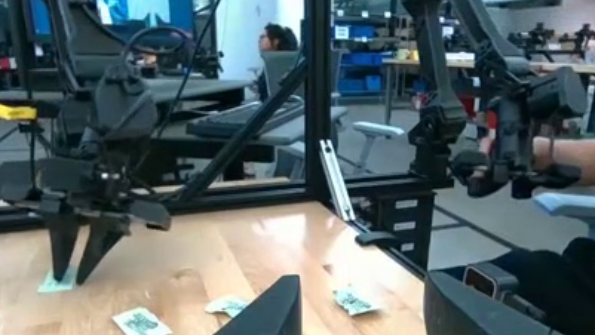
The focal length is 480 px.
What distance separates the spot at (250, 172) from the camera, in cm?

113.2 cm.

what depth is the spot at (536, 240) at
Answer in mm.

2735 mm.

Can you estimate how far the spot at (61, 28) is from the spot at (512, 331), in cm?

62.9 cm.

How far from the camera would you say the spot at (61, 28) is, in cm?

58.6 cm.

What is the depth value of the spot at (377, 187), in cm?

85.6 cm.

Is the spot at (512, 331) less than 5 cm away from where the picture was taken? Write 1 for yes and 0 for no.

0

